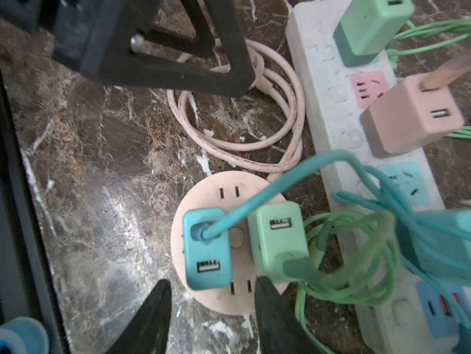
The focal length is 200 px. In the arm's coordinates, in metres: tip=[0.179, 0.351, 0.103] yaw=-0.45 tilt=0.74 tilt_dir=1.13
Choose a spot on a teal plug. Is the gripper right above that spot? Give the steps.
Teal plug: pixel (206, 248)
Where the gripper would land: (211, 285)
Error right in the image ~ -0.002 m
Error up in the image ~ 0.017 m
Image right, in the arm's axes = (cos(yaw), sin(yaw)) = (cos(-0.45), sin(-0.45)) = (0.900, -0.435)
Image up, in the arm's axes = (-sin(yaw), cos(yaw)) = (0.435, 0.900)
Move = error right * image right + error up * image up = -0.002 * (0.900, -0.435) + 0.017 * (0.435, 0.900) = (0.006, 0.016) m
Goal = tip + move = (0.179, 0.351) + (0.006, 0.016) = (0.185, 0.367) m
Length of the move = sqrt(0.006**2 + 0.016**2) = 0.017 m
Lined up (within 0.02 m)? 0.017 < 0.02, so yes
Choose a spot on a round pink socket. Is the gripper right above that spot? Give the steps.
Round pink socket: pixel (225, 294)
Where the gripper would land: (211, 285)
Error right in the image ~ 0.009 m
Error up in the image ~ -0.016 m
Image right, in the arm's axes = (cos(yaw), sin(yaw)) = (cos(-0.45), sin(-0.45)) = (0.900, -0.435)
Image up, in the arm's axes = (-sin(yaw), cos(yaw)) = (0.435, 0.900)
Move = error right * image right + error up * image up = 0.009 * (0.900, -0.435) + (-0.016) * (0.435, 0.900) = (0.001, -0.018) m
Goal = tip + move = (0.179, 0.351) + (0.001, -0.018) = (0.180, 0.333) m
Length of the move = sqrt(0.001**2 + (-0.018)**2) = 0.018 m
Lined up (within 0.02 m)? 0.018 < 0.02, so yes
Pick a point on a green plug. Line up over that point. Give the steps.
Green plug: pixel (278, 242)
Where the gripper would land: (211, 285)
Error right in the image ~ 0.036 m
Error up in the image ~ 0.020 m
Image right, in the arm's axes = (cos(yaw), sin(yaw)) = (cos(-0.45), sin(-0.45)) = (0.900, -0.435)
Image up, in the arm's axes = (-sin(yaw), cos(yaw)) = (0.435, 0.900)
Move = error right * image right + error up * image up = 0.036 * (0.900, -0.435) + 0.020 * (0.435, 0.900) = (0.041, 0.002) m
Goal = tip + move = (0.179, 0.351) + (0.041, 0.002) = (0.220, 0.353) m
Length of the move = sqrt(0.041**2 + 0.002**2) = 0.041 m
Lined up before moving (within 0.02 m)? 0.041 >= 0.02, so no
